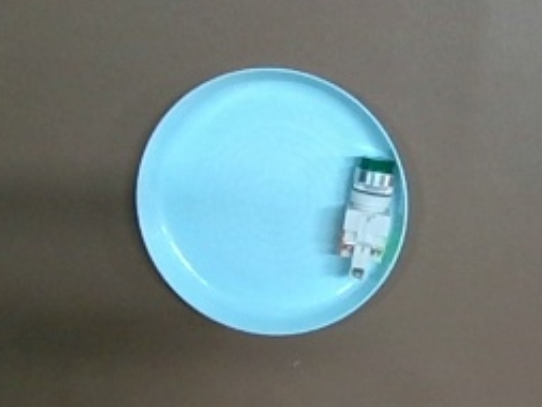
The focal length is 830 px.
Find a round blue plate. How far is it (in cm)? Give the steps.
Position in the image: (247, 168)
Edge pixels: (138, 201), (405, 201)
Span in pixels = 405 − 138 = 267 px
Physical span ≈ 18.4 cm
Distance from the camera = focal length × physical span ÷ span in pixels = 830 × 18.4 ÷ 267 = 57.2 cm
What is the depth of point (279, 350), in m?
0.607
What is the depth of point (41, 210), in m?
0.583
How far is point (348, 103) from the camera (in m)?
0.557
